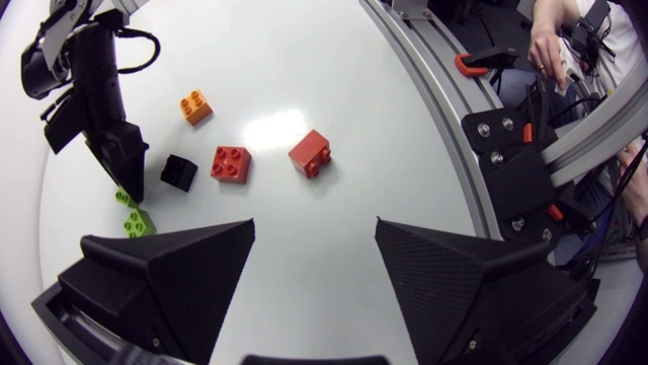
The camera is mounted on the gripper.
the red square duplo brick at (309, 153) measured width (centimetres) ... 3.5
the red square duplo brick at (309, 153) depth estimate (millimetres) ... 191
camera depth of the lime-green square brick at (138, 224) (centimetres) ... 19.4
